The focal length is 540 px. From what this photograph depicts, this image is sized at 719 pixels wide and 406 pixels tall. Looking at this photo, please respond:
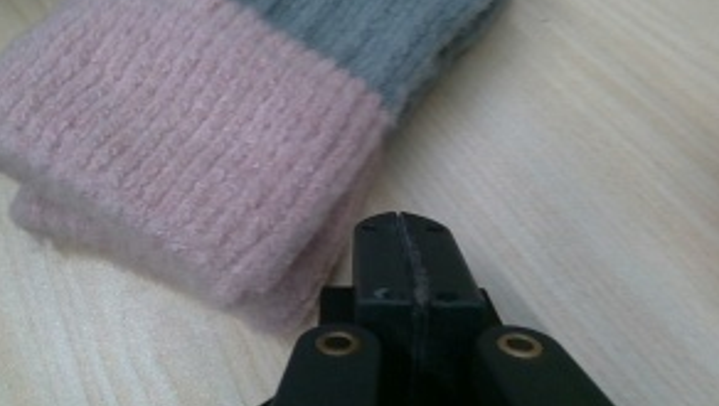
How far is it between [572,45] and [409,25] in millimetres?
50

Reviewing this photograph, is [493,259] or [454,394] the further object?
[493,259]

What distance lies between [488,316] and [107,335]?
0.312 feet

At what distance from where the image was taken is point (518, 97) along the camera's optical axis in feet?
0.46

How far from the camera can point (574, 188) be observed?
131mm

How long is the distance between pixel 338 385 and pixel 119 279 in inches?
3.56

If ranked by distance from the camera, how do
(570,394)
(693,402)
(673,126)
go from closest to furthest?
(570,394) → (693,402) → (673,126)

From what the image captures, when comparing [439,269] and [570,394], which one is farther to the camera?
[439,269]

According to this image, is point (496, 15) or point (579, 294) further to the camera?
point (496, 15)

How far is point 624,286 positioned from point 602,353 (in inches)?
0.64

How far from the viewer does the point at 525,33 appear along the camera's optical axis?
0.15m

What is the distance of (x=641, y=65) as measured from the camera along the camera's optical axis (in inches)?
5.60

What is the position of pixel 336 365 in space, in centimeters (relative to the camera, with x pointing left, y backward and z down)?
(0.3, -6.6, 2.0)

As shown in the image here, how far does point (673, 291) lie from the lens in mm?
121

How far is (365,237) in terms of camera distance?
0.10 metres

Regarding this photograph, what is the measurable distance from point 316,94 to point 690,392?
101mm

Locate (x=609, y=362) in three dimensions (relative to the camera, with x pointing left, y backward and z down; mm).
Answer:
(-54, -116, 35)

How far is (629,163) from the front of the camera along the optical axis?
13.2 centimetres

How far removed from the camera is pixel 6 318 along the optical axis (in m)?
0.13

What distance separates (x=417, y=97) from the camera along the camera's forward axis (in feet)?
0.47

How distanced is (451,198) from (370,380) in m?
0.08

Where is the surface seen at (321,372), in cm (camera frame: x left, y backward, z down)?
(0.5, -6.4, 2.1)

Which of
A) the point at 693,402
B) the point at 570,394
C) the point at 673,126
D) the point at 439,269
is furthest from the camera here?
the point at 673,126
